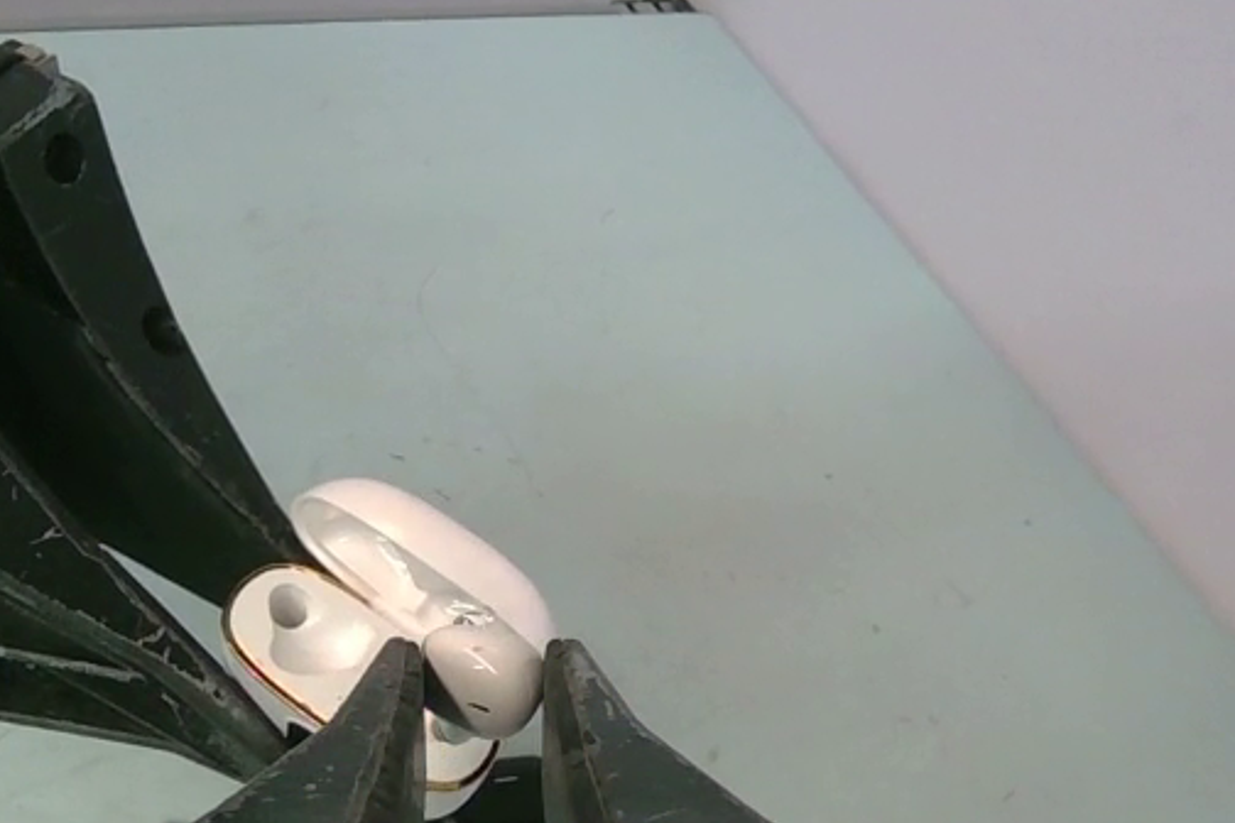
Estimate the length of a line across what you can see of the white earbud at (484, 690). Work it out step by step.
Physical size ≈ 1.7 cm
Edge pixels: (478, 624), (489, 738)
Size in the image = √((489 - 478)² + (738 - 624)²) = 115 px
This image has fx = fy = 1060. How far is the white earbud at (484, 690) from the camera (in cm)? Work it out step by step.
Depth = focal length × physical size / size in the image = 1060 × 1.7 / 115 = 15.7 cm
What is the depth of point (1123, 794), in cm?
55.3
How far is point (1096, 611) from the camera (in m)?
0.622
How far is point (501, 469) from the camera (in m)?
0.552
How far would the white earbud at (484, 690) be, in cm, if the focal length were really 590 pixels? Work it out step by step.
Depth = focal length × physical size / size in the image = 590 × 1.7 / 115 = 8.7 cm
